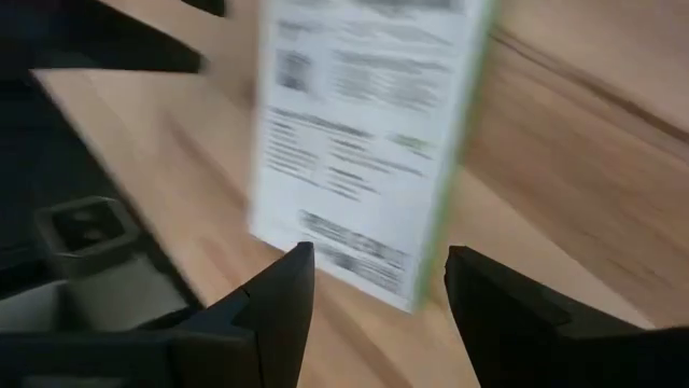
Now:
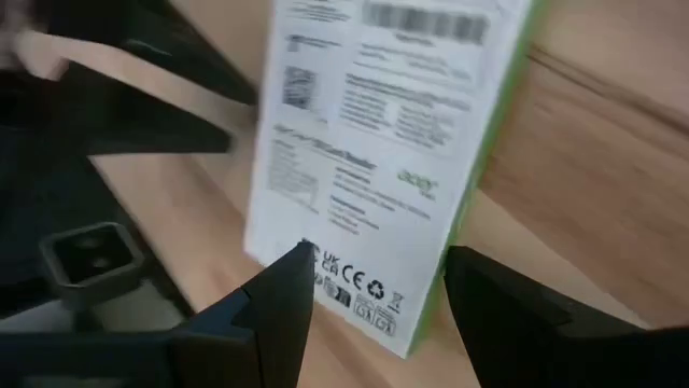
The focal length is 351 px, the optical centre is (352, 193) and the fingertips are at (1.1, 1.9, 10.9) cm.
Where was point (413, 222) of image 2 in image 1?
[409, 181]
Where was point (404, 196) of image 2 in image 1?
[398, 158]
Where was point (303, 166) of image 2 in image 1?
[302, 143]
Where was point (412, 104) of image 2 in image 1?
[400, 72]
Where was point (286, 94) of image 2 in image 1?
[282, 77]
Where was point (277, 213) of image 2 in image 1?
[279, 191]
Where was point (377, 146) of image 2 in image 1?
[370, 115]
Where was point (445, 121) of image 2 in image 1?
[432, 85]
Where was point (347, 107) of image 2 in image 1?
[339, 82]
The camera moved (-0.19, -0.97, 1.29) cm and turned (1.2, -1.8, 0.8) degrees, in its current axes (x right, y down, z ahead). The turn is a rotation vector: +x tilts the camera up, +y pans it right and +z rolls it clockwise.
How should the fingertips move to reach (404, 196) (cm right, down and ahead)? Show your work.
Match in image 1: (398, 158)
Lens distortion: small
Corrected for the turn = (398, 158) rotated by (-1.2, 1.8, -0.8) degrees = (409, 165)
Disparity in y = 165 - 196 = -31 px
Pixels from centre = 165 - 193 = -28 px
Depth = (focal length × move down - pixels from centre × move ahead) / disparity = (351 × (-0.97) - (-28) × 1.29) / (-31) = (-340.47 - (-36.12)) / (-31) = -304.35 / (-31) = 9.8 cm
Right of the camera = (x - centre x) × depth / focal length = (404 - 352) × 9.8 / 351 = 1.5 cm
Down from the camera = (y - centre y) × depth / focal length = (196 - 193) × 9.8 / 351 = 0.1 cm
From the fingertips = (right, down, depth) - fingertips = (1.5, 0.1, 9.8) - (1.1, 1.9, 10.9) = (0.4, -1.8, -1.1) cm
If I closed now, would that point be between the fingertips? no
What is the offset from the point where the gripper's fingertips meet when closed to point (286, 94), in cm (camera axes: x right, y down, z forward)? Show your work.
Match in image 1: (282, 77)
Lens distortion: small
Corrected for the turn = (282, 77) rotated by (-1.2, 1.8, -0.8) degrees = (292, 87)
Disparity in y = 87 - 94 = -7 px, too small to triangulate
Estimated depth ≈ 12.6 cm
Right of the camera = (x - centre x) × depth / focal length = (286 - 352) × 12.6 / 351 = -2.4 cm
Down from the camera = (y - centre y) × depth / focal length = (94 - 193) × 12.6 / 351 = -3.6 cm
From the fingertips = (right, down, depth) - fingertips = (-2.4, -3.6, 12.6) - (1.1, 1.9, 10.9) = (-3.5, -5.5, 1.7) cm
If I closed now, would that point be between the fingertips? no
